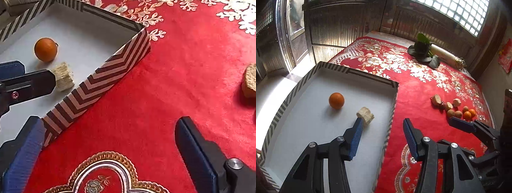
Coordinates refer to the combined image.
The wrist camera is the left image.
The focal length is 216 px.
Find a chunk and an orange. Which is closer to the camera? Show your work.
Chunk: at (63, 80), depth ≈ 23.3 cm
Orange: at (46, 49), depth ≈ 28.0 cm
Compare the depths: 23.3 < 28.0
Closer to the camera: chunk
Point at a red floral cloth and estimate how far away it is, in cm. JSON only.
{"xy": [192, 43], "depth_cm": 24.2}
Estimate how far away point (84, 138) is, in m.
0.20
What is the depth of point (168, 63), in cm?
23.5
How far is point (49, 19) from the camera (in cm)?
37.5
